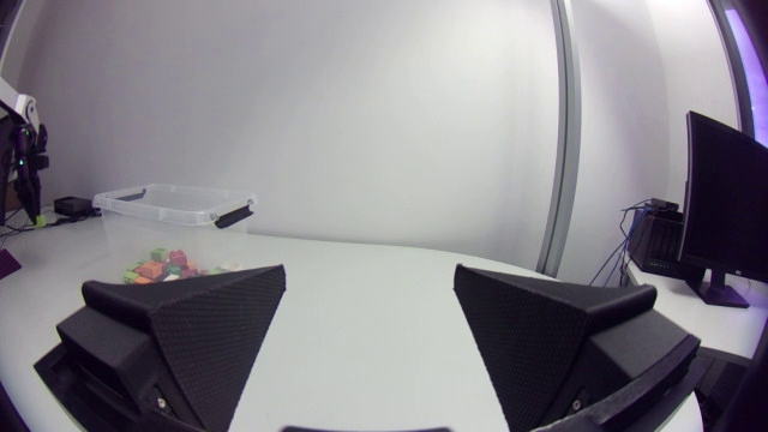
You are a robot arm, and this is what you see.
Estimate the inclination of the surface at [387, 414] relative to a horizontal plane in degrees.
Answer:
0
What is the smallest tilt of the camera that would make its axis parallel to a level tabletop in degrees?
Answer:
12
